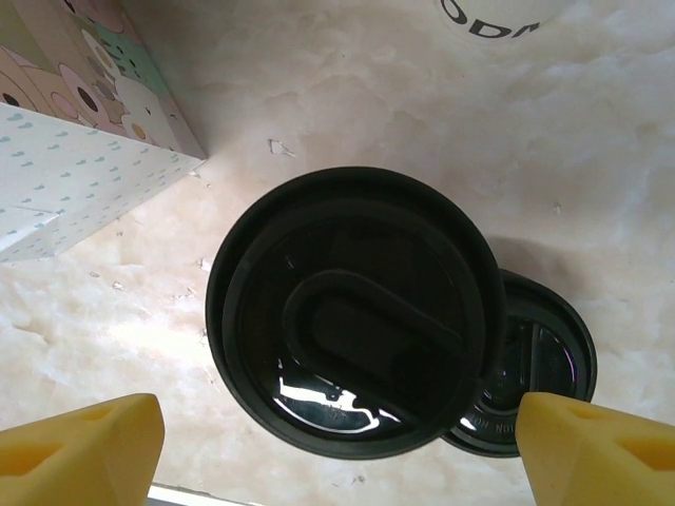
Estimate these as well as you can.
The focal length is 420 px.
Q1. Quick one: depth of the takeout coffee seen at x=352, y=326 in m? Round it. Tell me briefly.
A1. The takeout coffee seen at x=352, y=326 lies at roughly 0.12 metres from the camera.

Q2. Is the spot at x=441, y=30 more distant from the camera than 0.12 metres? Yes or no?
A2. Yes.

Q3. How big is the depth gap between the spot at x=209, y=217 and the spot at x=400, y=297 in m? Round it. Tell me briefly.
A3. Relative to the spot at x=400, y=297, the spot at x=209, y=217 is further back by 0.12 metres.

